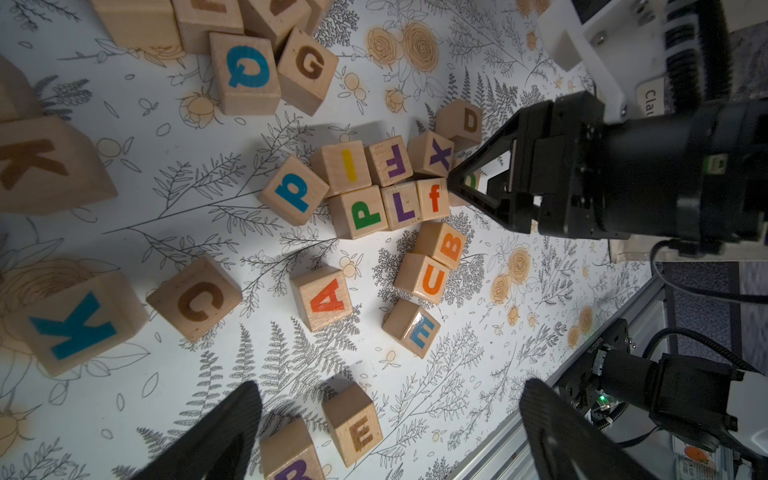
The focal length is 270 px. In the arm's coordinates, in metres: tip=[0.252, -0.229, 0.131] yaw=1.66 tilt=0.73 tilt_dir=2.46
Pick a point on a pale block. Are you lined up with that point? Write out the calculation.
Pale block: at (350, 409)
Spot straight below the gripper: (315, 328)
Error right in the picture ≈ 0.028 m
Error up in the picture ≈ -0.059 m
Picture right, in the arm's axes = (cos(yaw), sin(yaw)) = (cos(1.66), sin(1.66)) = (-0.089, 0.996)
Picture up, in the arm's axes = (-sin(yaw), cos(yaw)) = (-0.996, -0.089)
Move = error right · picture right + error up · picture up = 0.028 · (-0.089, 0.996) + (-0.059) · (-0.996, -0.089) = (0.056, 0.033) m
Goal = tip + move = (0.252, -0.229) + (0.056, 0.033) = (0.308, -0.196) m
Distance to move = √(0.056² + 0.033²) = 0.065 m
Lined up (within 0.02 m)? 0.065 ≥ 0.02, so no
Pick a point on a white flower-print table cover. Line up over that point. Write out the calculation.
White flower-print table cover: at (534, 291)
Spot straight below the gripper: (315, 328)
Error right in the picture ≈ 0.280 m
Error up in the picture ≈ -0.005 m (as if seen from straight overhead; perspective puts the point's pixel above the landing spot)
Picture right, in the arm's axes = (cos(yaw), sin(yaw)) = (cos(1.66), sin(1.66)) = (-0.089, 0.996)
Picture up, in the arm's axes = (-sin(yaw), cos(yaw)) = (-0.996, -0.089)
Move = error right · picture right + error up · picture up = 0.280 · (-0.089, 0.996) + (-0.005) · (-0.996, -0.089) = (-0.020, 0.279) m
Goal = tip + move = (0.252, -0.229) + (-0.020, 0.279) = (0.232, 0.050) m
Distance to move = √((-0.020)² + 0.279²) = 0.280 m
Lined up before the move (within 0.02 m)? 0.280 ≥ 0.02, so no
